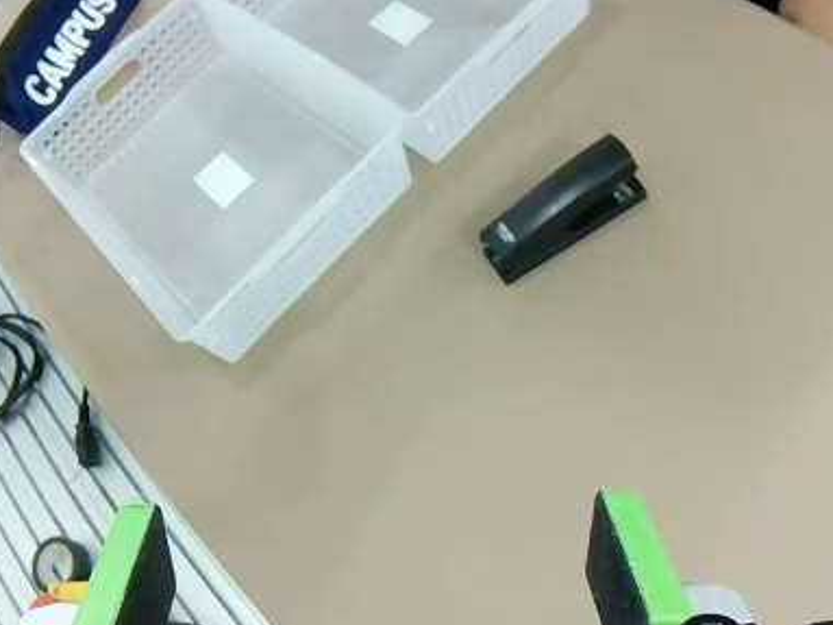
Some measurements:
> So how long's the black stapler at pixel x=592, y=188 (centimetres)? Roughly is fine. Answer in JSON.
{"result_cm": 12}
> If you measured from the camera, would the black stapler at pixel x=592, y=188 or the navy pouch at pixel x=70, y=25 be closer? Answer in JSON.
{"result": "black stapler"}
